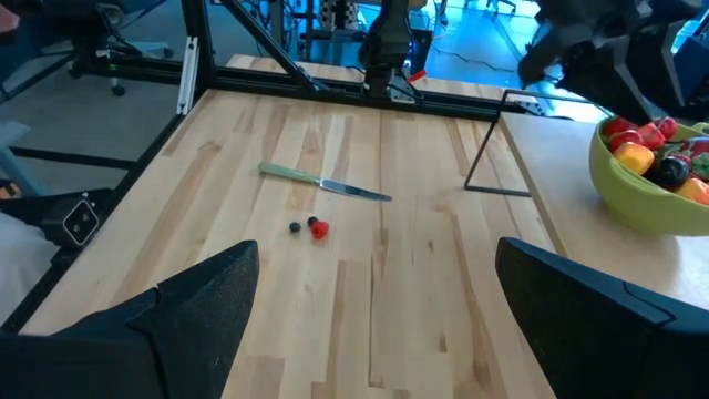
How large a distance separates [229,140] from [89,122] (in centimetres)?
185.0

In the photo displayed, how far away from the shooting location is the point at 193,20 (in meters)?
0.66

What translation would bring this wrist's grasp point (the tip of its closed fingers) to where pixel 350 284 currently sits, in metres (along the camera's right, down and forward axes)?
(-0.013, 0.090, 0.341)

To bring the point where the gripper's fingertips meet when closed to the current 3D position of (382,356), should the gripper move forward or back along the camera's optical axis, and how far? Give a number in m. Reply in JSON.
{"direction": "forward", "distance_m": 0.278}

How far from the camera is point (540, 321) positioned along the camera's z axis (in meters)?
0.09

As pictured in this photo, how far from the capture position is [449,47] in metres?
3.09

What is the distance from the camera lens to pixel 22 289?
41.0 cm

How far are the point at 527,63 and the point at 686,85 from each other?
327.1 centimetres

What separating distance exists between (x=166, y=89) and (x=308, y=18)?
1.14 meters

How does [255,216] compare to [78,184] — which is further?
[78,184]

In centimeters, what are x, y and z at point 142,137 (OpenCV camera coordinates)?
(-112.5, -31.9, 191.4)

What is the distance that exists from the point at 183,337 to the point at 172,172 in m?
0.56

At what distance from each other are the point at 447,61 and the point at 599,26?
2.77 meters

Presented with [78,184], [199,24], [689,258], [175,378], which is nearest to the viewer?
[175,378]

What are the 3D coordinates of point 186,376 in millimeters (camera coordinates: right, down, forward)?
(-32, 35, 69)

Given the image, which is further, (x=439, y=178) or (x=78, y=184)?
(x=78, y=184)

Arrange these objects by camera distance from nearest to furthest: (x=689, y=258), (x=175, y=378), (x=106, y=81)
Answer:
(x=175, y=378)
(x=689, y=258)
(x=106, y=81)

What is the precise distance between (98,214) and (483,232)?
53.5cm

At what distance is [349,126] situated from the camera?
2.333 ft

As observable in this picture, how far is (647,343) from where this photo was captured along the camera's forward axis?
62 millimetres

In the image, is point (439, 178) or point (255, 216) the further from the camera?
point (439, 178)

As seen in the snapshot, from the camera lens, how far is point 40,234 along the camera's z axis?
454 mm

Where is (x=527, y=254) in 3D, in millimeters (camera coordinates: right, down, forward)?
(48, 15, 98)

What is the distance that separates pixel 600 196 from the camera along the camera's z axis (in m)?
0.35

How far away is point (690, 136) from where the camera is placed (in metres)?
0.37

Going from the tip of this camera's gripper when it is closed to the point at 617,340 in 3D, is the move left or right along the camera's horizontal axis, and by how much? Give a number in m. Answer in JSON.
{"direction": "right", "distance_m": 0.041}

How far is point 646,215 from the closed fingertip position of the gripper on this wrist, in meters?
0.32
